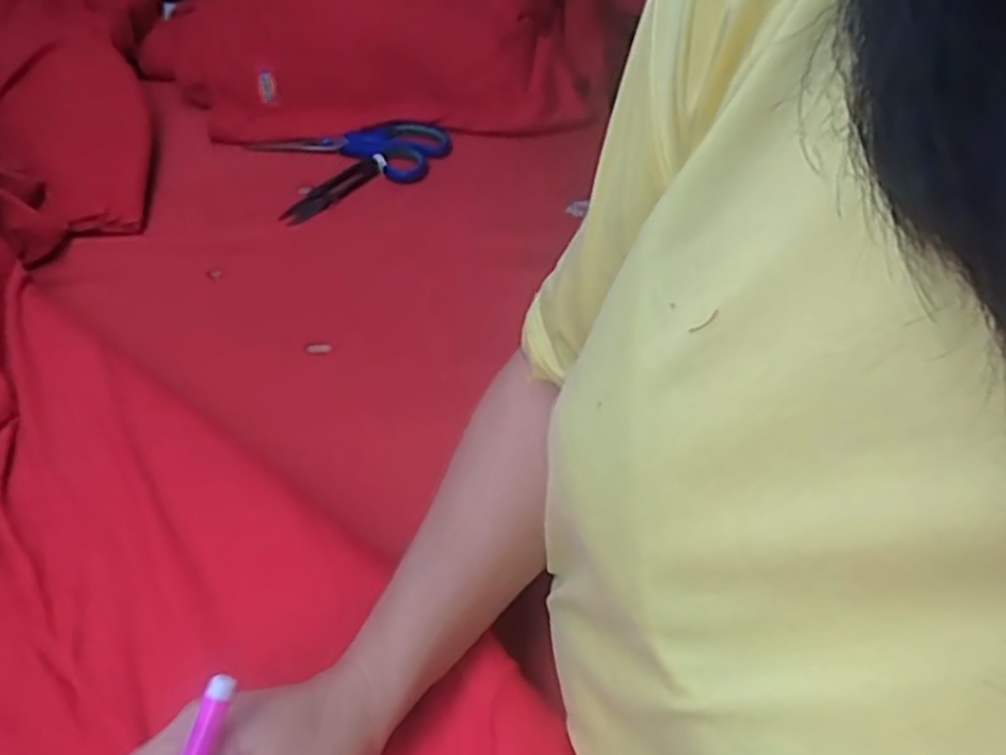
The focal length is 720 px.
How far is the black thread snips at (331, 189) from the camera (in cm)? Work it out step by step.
Edge pixels: (282, 221), (381, 161)
Real size parallel to the image plane ≈ 10.1 cm
Apparent size = √((381 − 282)² + (221 − 161)²) = 116 px
Distance = focal length × real size / apparent size = 720 × 10.1 / 116 = 62.7 cm
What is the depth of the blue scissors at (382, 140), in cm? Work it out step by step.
Edge pixels: (246, 147), (451, 147)
Real size parallel to the image plane ≈ 18.7 cm
Apparent size = 451 − 246 = 205 px
Distance = focal length × real size / apparent size = 720 × 18.7 / 205 = 65.7 cm
